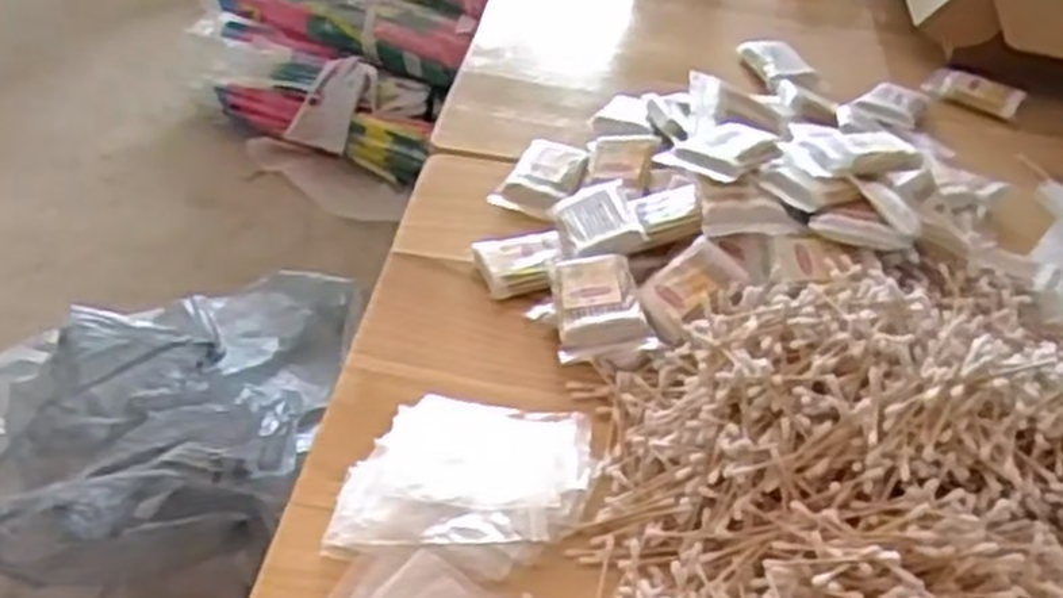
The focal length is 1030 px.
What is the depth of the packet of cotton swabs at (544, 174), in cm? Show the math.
Edge pixels: (487, 201), (588, 154)
True size ~ 9.1 cm
Size in the image = sqrt((588 - 487)**2 + (201 - 154)**2) = 111 px
Distance from the camera = focal length * true size / size in the image = 1030 * 9.1 / 111 = 84.4 cm
